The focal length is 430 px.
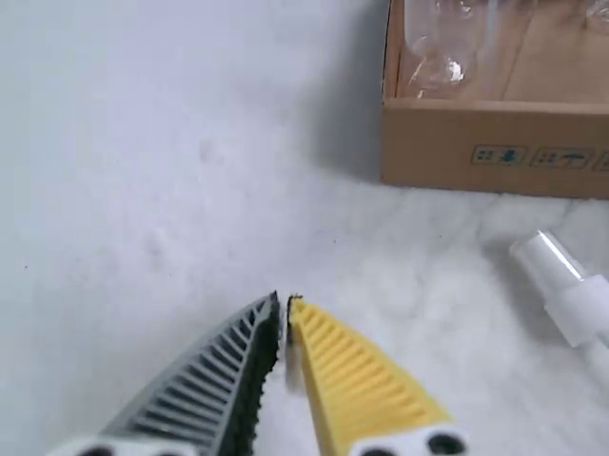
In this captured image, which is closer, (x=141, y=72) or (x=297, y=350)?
(x=297, y=350)

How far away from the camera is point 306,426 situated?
155mm

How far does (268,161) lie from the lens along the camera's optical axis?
0.683 feet

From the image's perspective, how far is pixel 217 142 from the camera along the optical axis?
0.719 ft

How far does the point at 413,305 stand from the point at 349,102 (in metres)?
0.107

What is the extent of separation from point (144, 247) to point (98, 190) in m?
0.046

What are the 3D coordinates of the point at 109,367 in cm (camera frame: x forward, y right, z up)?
(17.8, -8.1, -5.7)

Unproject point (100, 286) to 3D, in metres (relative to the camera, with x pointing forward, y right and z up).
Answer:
(0.195, -0.093, -0.025)

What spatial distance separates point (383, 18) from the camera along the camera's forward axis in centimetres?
23.6

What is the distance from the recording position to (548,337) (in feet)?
0.502

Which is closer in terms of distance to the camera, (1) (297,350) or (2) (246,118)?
(1) (297,350)

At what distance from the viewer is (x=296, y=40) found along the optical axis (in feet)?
0.789

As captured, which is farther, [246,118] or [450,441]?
[246,118]

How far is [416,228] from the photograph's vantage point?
0.180m

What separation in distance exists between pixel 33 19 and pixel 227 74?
6.58 inches

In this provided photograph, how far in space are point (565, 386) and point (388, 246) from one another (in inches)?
3.07

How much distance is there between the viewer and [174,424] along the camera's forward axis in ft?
0.273

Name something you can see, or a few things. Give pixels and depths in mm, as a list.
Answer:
- box (495, 143): 149 mm
